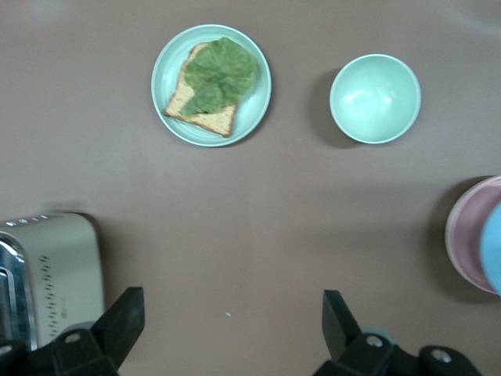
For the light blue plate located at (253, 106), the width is 0.202 m.
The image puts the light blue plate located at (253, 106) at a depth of 0.514 m.
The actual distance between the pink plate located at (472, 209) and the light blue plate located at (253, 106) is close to 0.403 m.
